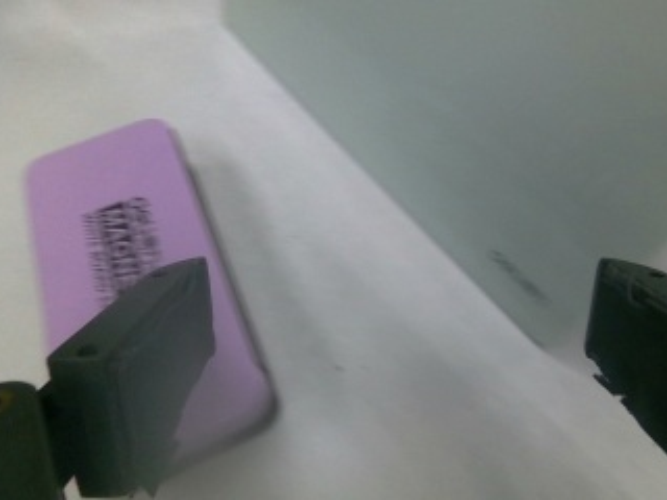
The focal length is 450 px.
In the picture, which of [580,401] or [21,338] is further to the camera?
[21,338]

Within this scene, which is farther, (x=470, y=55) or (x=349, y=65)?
(x=349, y=65)

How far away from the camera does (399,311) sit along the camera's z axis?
149 millimetres

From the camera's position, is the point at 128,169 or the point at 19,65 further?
the point at 19,65

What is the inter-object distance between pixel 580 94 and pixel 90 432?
11.9 centimetres

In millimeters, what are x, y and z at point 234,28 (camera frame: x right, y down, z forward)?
(-48, -108, 223)

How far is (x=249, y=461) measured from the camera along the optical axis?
0.131m

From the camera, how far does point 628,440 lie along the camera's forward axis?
0.125 metres

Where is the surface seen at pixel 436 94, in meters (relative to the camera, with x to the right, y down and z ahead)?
(0.032, -0.048, 0.139)

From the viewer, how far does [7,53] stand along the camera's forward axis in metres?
0.234

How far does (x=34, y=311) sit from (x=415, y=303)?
13.1 centimetres

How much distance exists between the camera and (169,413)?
0.255 ft

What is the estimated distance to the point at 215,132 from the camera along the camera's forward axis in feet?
0.643

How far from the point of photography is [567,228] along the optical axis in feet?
0.390

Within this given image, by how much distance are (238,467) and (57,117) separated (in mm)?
173

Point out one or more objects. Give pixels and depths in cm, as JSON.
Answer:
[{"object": "board", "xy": [545, 115], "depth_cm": 11.3}, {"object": "purple block", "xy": [128, 259], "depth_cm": 13.5}]

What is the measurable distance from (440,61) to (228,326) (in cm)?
9.7

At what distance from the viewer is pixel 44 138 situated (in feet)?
0.663
